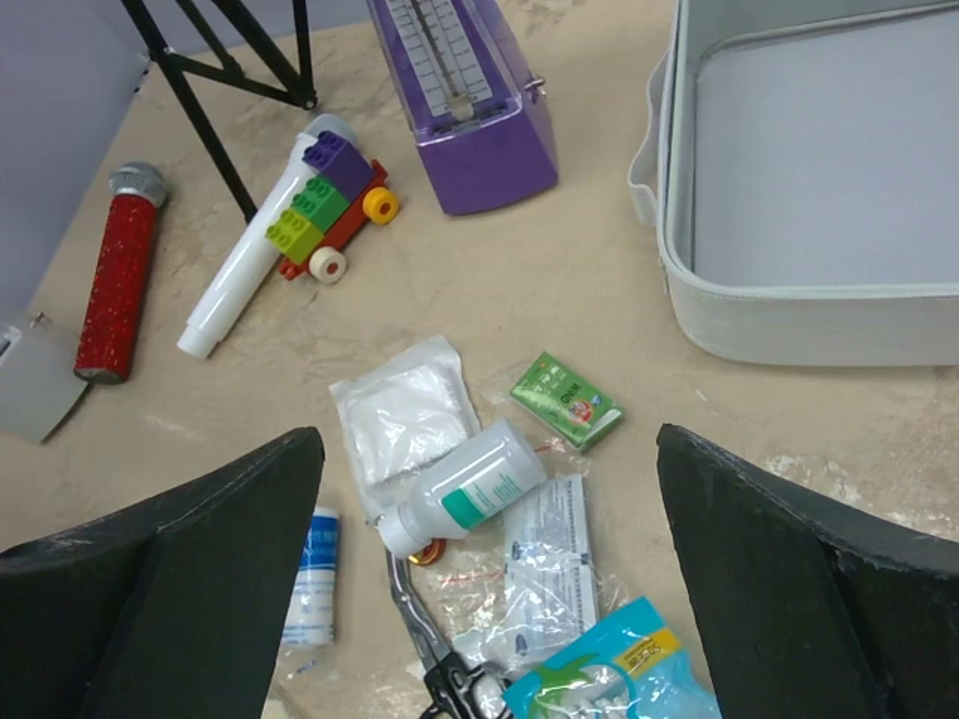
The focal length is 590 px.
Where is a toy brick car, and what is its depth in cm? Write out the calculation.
Pixel: (348, 193)
Edge pixels: (285, 278), (365, 161)
Size in pixels = sqrt((365 - 285)**2 + (278 - 161)**2) = 142 px
True size ~ 11.1 cm
Distance = focal length * true size / size in pixels = 590 * 11.1 / 142 = 46.1 cm
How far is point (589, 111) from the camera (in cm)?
45.1
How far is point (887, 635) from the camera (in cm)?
6.3
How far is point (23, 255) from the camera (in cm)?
65.9
